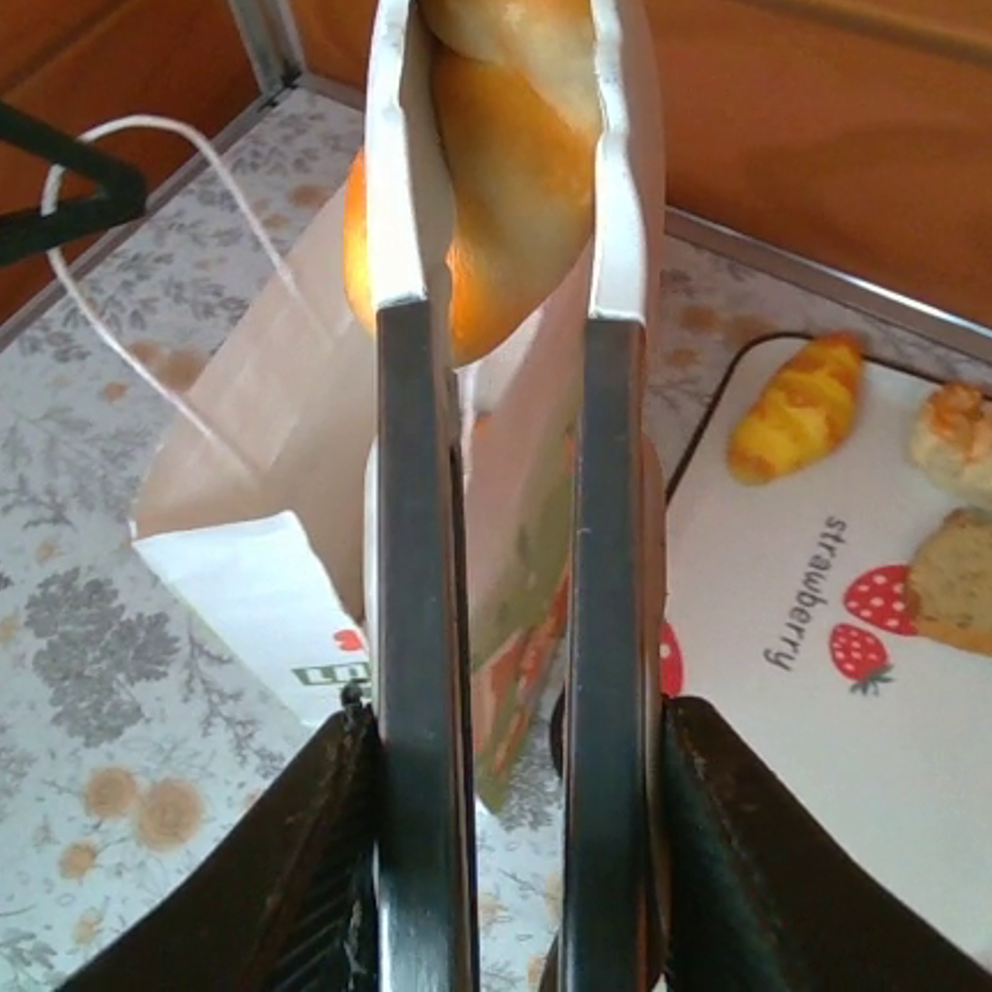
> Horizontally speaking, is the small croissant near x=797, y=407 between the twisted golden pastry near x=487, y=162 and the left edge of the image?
no
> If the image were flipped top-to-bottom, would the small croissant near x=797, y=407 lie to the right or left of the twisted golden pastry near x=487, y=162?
right
